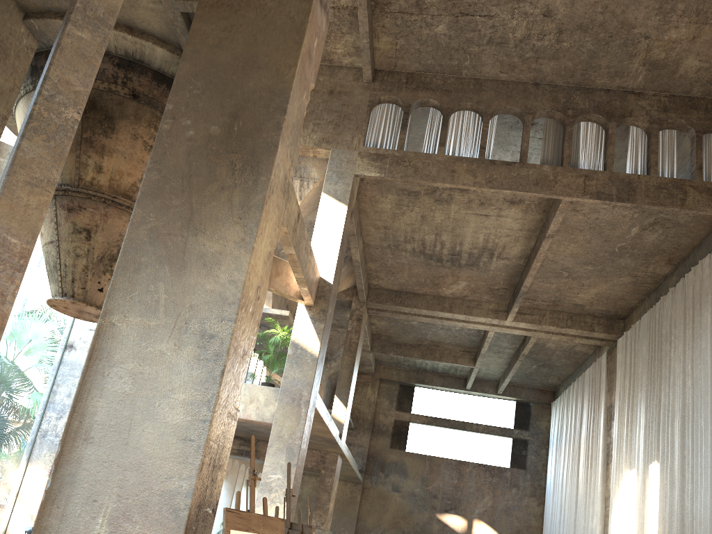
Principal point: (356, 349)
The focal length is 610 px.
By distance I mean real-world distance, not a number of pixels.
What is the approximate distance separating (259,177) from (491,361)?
838 inches

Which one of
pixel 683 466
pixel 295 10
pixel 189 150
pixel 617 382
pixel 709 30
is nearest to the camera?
pixel 189 150

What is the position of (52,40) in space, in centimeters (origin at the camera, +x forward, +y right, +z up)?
(709, -352, 359)

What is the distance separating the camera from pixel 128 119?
7312 millimetres

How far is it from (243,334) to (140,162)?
3.76 m

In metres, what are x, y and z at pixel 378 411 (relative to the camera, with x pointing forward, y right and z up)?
(28.46, 1.05, -2.87)

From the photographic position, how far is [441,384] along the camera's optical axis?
28300 millimetres

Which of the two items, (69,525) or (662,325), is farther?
(662,325)

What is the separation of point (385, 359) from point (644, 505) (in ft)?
47.3

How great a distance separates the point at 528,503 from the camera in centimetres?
2673

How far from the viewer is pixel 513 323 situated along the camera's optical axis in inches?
770

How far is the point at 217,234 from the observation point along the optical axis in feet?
16.3

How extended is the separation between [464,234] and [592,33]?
534 centimetres

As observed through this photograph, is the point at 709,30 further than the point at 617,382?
No

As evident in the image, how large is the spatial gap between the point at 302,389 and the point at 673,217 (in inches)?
356

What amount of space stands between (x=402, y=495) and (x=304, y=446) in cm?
1657

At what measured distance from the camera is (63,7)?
6727mm

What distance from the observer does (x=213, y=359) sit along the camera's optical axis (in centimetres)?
463

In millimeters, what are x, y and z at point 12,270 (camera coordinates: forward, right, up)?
(4296, -2418, 554)

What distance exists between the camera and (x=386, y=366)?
2875cm

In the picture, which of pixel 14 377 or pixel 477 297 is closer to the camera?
pixel 477 297

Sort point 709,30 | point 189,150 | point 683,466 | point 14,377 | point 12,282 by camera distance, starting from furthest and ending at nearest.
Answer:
point 14,377, point 683,466, point 709,30, point 189,150, point 12,282

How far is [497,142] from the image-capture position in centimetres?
1867
